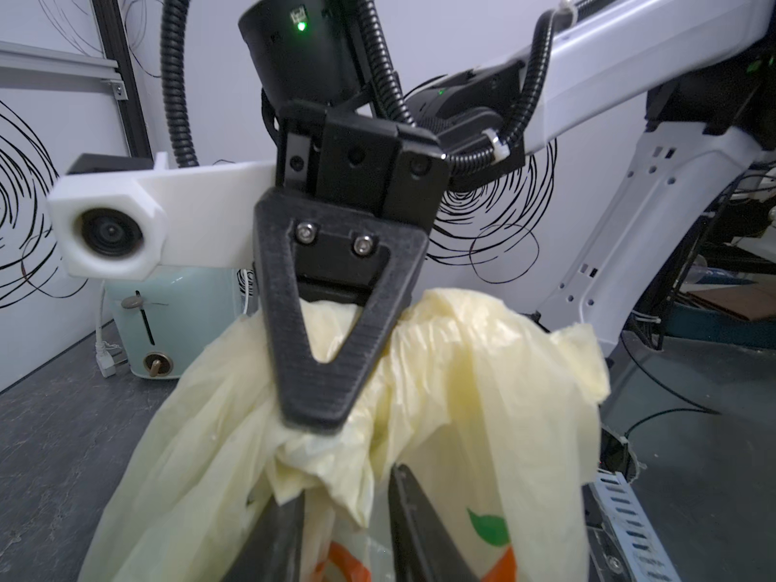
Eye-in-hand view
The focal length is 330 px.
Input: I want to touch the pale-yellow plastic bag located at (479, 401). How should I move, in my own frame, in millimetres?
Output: right: 37, up: 23, forward: 5
